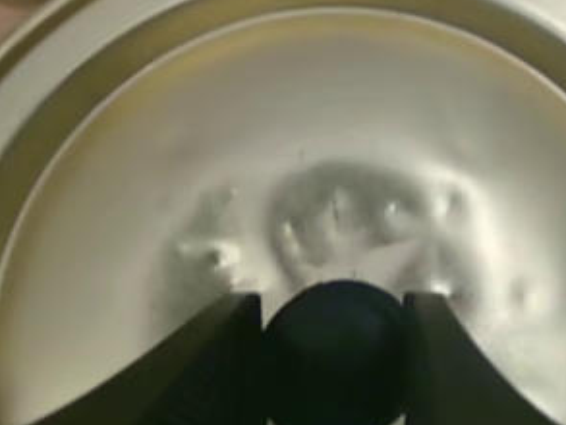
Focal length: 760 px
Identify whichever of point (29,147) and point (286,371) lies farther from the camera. point (29,147)
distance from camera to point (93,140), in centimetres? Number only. 15.3
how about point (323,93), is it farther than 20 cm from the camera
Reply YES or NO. NO.
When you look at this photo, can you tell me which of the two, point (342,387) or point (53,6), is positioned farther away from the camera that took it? point (53,6)
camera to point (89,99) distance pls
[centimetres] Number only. 15.0
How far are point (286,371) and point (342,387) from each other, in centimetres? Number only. 1.0
